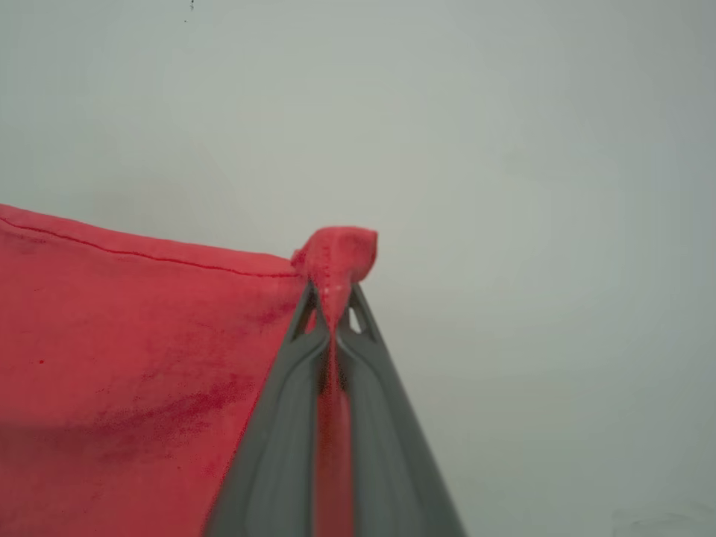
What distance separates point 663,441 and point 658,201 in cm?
24.0

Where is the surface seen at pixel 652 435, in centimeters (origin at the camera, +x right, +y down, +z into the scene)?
(29.6, 16.8, 37.9)

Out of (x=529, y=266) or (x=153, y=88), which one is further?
(x=153, y=88)

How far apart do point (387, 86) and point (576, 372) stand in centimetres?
35.9

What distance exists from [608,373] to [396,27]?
0.425 metres

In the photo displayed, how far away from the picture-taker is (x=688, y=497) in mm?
388

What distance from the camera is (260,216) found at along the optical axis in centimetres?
41.4

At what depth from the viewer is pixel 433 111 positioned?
15.50 inches

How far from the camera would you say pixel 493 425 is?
418 millimetres

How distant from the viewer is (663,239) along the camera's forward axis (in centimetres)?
32.9

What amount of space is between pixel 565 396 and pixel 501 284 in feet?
0.452

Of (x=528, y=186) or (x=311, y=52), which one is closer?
(x=528, y=186)

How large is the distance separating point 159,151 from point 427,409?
1.471 feet

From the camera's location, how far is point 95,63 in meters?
0.444

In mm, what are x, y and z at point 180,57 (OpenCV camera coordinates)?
(-223, -267, 435)

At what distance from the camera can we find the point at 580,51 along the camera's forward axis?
0.369m

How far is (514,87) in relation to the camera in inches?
15.16

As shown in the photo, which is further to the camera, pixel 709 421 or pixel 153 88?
pixel 153 88

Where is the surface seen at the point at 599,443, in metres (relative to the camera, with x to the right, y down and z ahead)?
(0.252, 0.183, 0.395)

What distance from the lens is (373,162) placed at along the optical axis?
376mm
